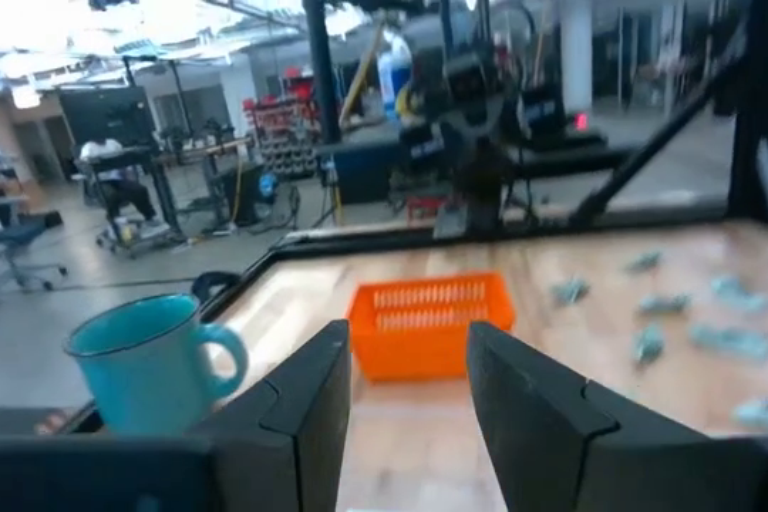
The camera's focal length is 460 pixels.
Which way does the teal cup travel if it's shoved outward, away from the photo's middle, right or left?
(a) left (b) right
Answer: a
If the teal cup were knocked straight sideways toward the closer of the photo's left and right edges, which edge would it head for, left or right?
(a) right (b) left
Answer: b
